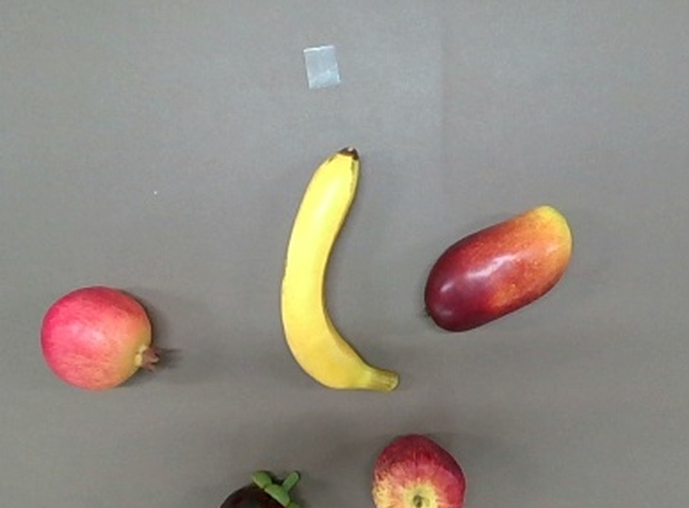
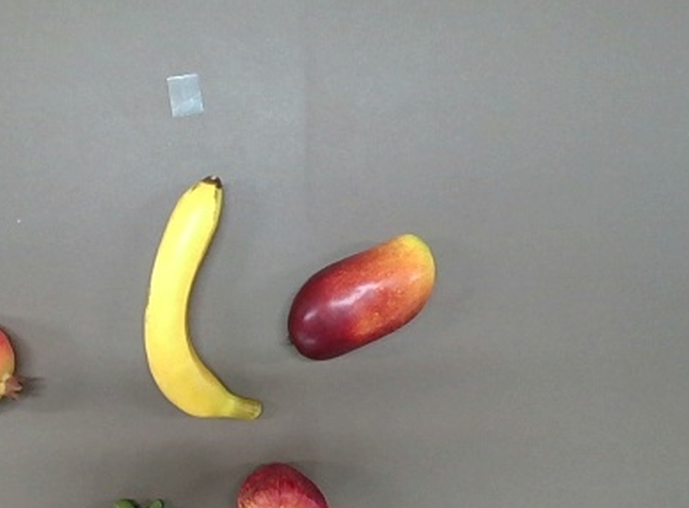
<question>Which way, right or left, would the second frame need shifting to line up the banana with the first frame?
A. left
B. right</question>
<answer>B</answer>
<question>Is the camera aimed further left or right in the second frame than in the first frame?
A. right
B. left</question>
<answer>A</answer>
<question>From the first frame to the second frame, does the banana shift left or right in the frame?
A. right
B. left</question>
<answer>B</answer>
